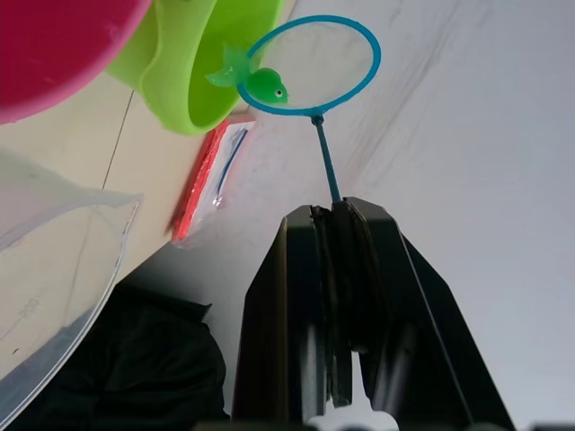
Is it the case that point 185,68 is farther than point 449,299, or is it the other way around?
point 185,68

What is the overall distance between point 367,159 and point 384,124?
0.239 ft

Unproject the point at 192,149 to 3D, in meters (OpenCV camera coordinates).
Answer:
(-0.127, -0.085, 0.475)

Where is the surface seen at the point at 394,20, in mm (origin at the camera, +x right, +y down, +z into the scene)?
(187, -333, 605)

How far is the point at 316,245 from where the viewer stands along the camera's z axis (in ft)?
0.231

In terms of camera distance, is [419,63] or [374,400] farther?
[419,63]

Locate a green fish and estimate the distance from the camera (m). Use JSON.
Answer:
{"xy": [260, 84], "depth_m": 0.158}

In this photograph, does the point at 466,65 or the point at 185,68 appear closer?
the point at 185,68

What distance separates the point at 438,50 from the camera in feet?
1.949

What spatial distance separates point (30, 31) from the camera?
116 mm

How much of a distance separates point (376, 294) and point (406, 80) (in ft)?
2.144

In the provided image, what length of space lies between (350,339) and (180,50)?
0.144 m

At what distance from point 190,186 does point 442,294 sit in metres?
0.526

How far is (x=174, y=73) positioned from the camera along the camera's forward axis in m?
0.164

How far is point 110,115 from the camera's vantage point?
280 mm

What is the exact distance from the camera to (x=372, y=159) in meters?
0.685

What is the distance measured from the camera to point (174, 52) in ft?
0.511

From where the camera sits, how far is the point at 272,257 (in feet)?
0.229
